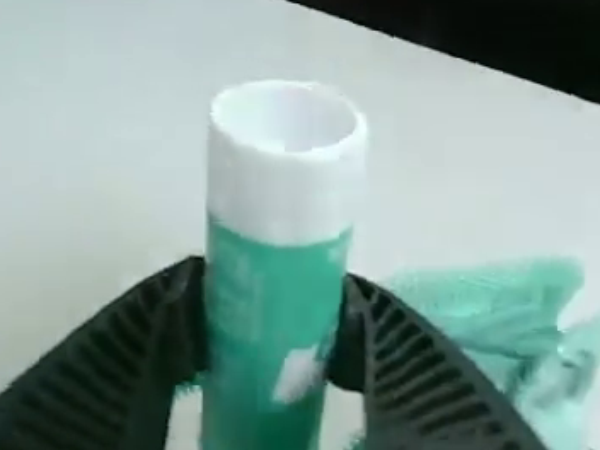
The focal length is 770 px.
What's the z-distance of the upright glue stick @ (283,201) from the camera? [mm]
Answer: 114
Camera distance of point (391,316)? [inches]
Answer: 4.6
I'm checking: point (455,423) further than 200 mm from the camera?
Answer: No.
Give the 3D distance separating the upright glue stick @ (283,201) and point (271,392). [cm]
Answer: 3.4
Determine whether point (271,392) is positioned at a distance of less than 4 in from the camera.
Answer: No.
